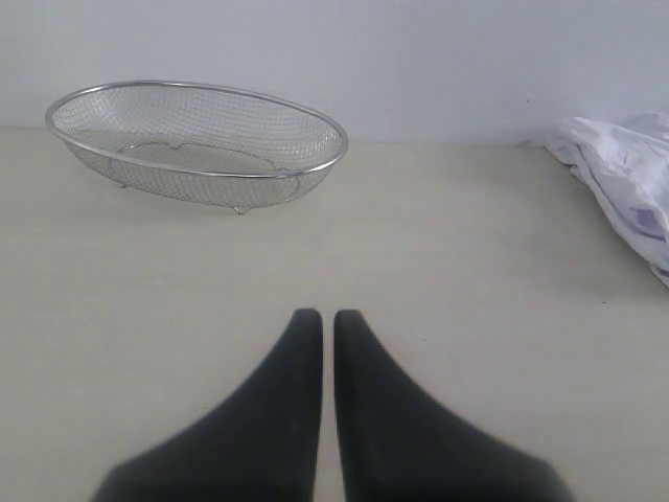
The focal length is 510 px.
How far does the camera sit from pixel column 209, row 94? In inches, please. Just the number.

25.3

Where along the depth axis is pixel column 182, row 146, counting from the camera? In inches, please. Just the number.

25.1

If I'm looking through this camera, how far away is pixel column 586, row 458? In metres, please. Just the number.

0.308

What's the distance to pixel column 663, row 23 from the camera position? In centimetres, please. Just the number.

61.3

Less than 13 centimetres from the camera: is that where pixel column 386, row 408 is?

yes

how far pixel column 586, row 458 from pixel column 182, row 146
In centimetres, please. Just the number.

52.6

